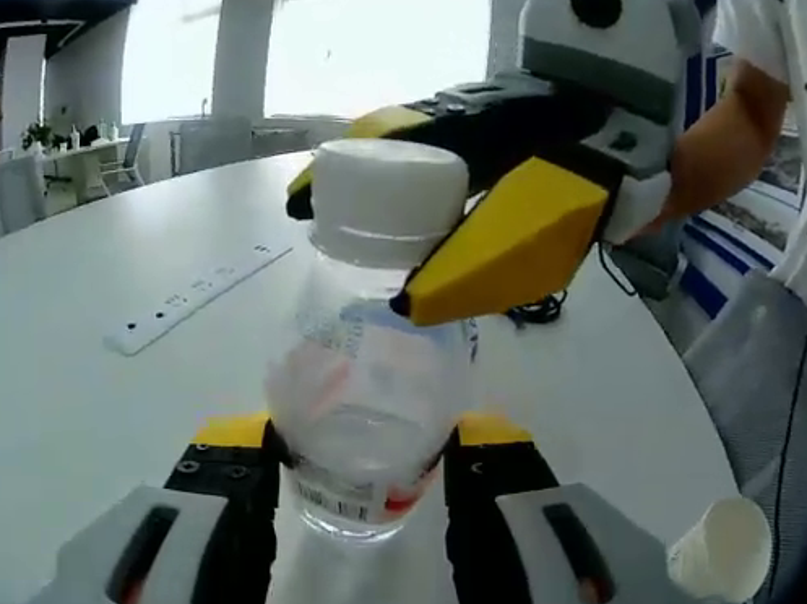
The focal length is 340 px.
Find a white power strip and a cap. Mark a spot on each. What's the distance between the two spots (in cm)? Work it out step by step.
White power strip: pixel (145, 328), depth: about 28.0 cm
Cap: pixel (390, 198), depth: about 5.9 cm
Difference across the image: about 22.8 cm
Depth difference = 28.0 - 5.9 = 22.1 cm
Straight-line distance = sqrt(difference across the image^2 + depth difference^2) = sqrt(22.8^2 + 22.1^2) = 31.8 cm
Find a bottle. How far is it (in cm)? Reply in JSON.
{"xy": [364, 385], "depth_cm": 7.3}
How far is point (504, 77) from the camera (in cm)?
12.8
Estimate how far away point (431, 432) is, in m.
0.079
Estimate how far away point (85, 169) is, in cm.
250.9
